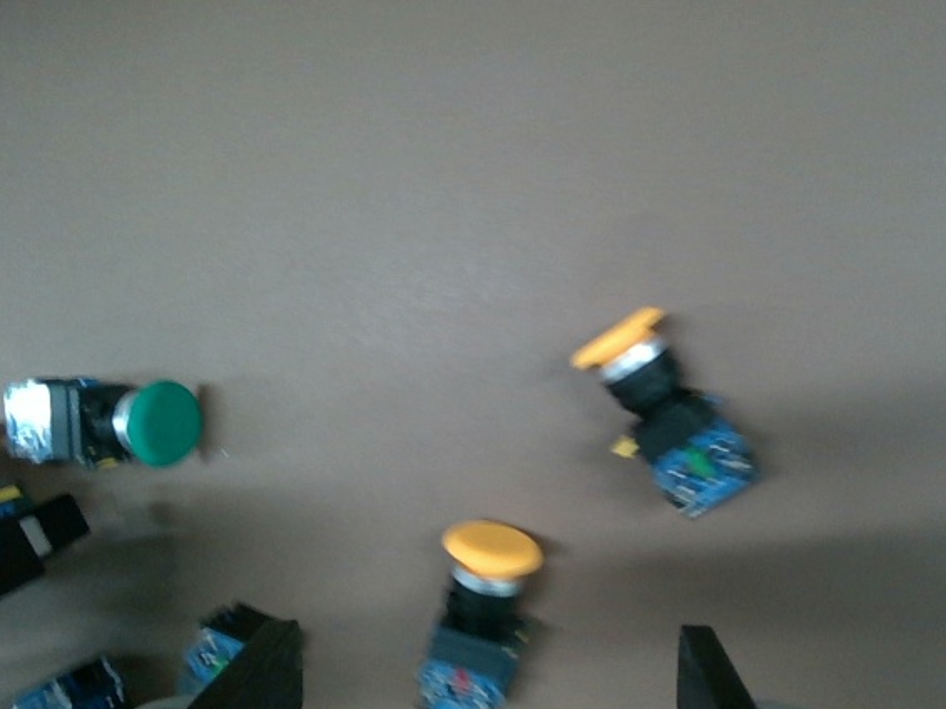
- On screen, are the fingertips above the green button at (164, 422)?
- No.
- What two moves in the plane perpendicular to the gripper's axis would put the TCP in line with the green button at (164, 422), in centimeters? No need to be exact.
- The alignment correction needed for the green button at (164, 422) in the tool frame is 15cm to the left and 4cm up.
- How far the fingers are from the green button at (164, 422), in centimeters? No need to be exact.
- The gap from the gripper tips to the green button at (164, 422) is around 20cm.
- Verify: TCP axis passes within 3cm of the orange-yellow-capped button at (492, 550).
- yes
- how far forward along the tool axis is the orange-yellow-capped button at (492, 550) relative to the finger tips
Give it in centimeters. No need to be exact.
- The axial distance from the jaws to the orange-yellow-capped button at (492, 550) is 10cm.
